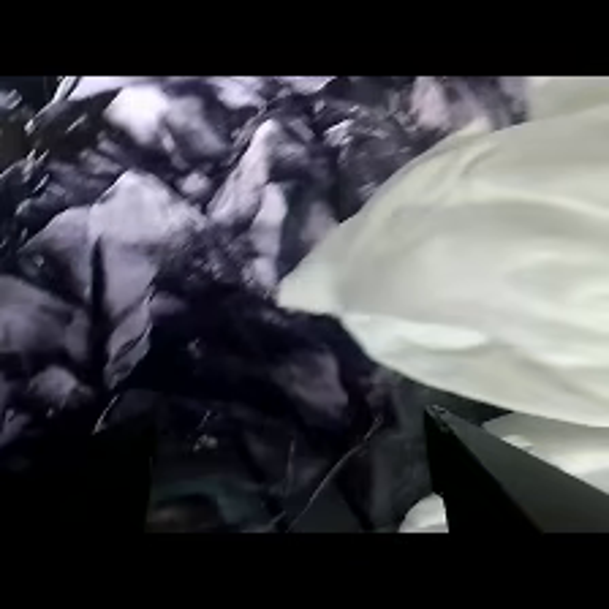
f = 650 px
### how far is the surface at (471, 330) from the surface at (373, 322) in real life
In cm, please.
Around 5.7 centimetres.

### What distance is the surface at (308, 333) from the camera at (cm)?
Around 32.6 centimetres.

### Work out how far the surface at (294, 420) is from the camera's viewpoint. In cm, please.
Around 34.4 centimetres.

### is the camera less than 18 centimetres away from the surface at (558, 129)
No.

